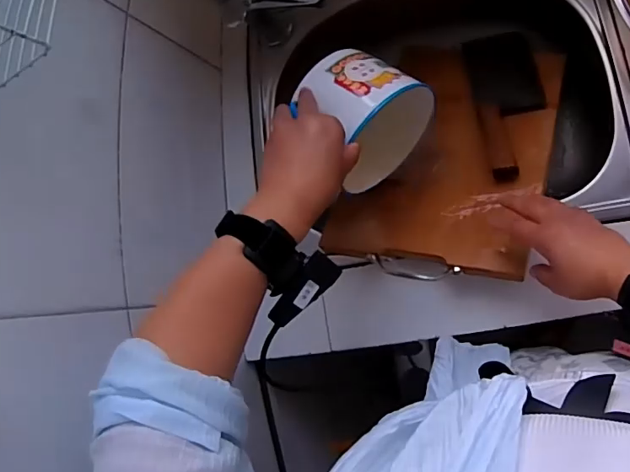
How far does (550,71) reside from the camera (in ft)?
2.027

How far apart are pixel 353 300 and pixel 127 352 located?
34.2 cm

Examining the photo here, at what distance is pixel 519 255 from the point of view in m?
0.511

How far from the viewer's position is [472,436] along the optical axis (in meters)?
0.226

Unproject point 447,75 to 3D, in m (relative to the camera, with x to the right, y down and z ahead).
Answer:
(0.174, -0.225, 0.676)

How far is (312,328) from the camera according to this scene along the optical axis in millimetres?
650

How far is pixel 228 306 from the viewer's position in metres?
0.382

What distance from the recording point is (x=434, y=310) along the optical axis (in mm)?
571

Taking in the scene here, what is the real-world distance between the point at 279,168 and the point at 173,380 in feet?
0.633

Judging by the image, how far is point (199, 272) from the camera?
0.381m

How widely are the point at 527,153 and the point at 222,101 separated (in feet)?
1.392

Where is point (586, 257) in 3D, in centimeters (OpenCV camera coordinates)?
(22.4, 1.6, 38.7)

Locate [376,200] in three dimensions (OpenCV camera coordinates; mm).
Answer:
(73, -42, 618)

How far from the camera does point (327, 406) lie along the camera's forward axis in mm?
823

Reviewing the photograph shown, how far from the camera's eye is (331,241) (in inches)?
24.52
